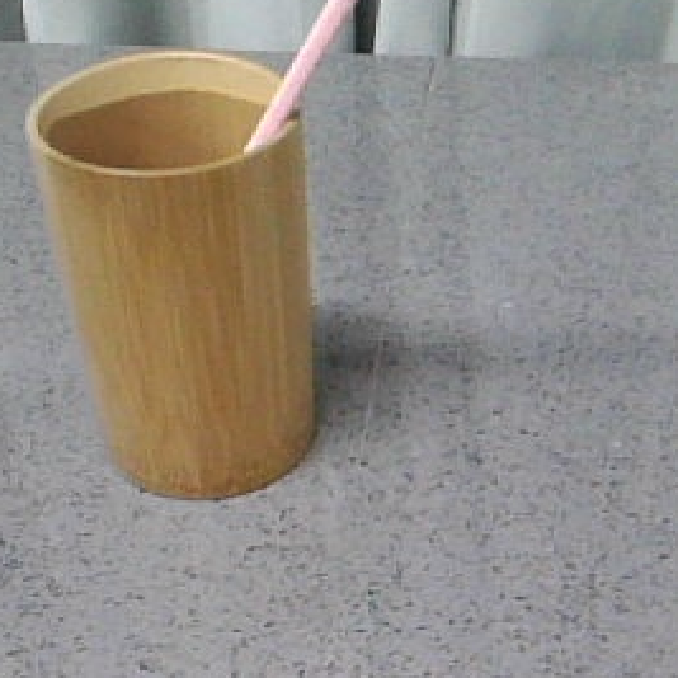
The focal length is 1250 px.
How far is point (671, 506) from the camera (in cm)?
43.1
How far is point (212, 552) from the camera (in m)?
0.42
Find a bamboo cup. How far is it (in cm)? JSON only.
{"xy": [181, 232], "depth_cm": 35.9}
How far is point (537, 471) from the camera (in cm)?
44.5
